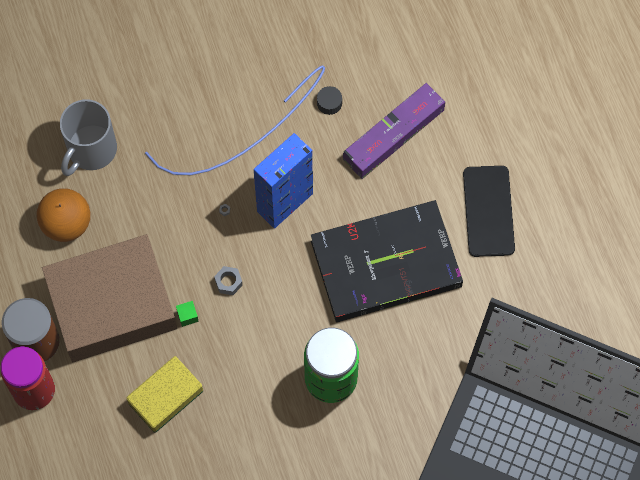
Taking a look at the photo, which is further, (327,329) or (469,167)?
(469,167)

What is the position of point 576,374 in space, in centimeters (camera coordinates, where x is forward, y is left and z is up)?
(282.1, -38.1, -20.0)

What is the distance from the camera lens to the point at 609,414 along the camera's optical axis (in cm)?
285.9

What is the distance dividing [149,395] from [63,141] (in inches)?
18.16

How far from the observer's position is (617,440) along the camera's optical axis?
2891mm

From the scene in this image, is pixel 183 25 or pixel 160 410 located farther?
pixel 183 25

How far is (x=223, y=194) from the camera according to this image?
3.040 metres

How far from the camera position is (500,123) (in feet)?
10.111

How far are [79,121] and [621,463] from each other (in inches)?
39.71

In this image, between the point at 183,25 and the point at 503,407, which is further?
the point at 183,25

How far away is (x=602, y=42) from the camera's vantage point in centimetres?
313.1

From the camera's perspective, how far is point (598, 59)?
3121 mm

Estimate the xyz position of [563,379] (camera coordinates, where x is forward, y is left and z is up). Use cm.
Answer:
(284.2, -36.4, -20.9)

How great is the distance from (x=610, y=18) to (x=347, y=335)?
752 millimetres

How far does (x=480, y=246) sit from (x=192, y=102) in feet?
1.724

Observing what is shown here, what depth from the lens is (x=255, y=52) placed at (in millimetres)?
3125

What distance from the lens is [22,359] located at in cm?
280.5
